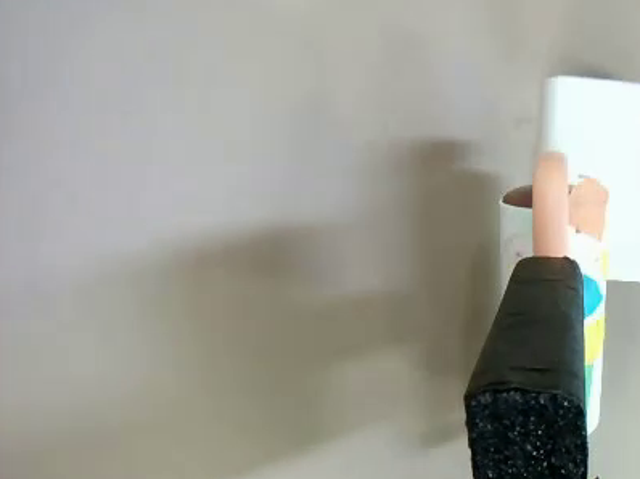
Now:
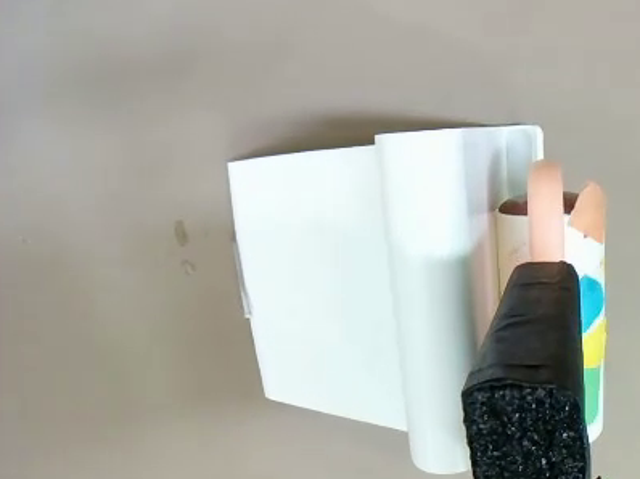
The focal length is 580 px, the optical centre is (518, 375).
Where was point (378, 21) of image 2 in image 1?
[619, 22]
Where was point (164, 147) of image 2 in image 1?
[519, 54]
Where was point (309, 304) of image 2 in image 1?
[620, 199]
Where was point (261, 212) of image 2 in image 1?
[582, 127]
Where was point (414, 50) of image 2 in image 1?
[630, 48]
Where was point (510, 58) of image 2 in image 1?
out of view
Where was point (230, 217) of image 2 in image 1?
[544, 127]
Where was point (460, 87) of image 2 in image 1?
out of view
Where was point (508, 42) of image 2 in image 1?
out of view
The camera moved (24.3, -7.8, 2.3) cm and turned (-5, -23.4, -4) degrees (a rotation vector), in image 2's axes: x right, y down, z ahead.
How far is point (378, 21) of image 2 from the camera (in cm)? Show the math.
Match in image 1: (619, 22)
Lens distortion: too large to triangulate
Estimated depth ≈ 20.6 cm
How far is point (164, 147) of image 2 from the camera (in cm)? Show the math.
Match in image 1: (519, 54)
Lens distortion: too large to triangulate
Estimated depth ≈ 18.5 cm
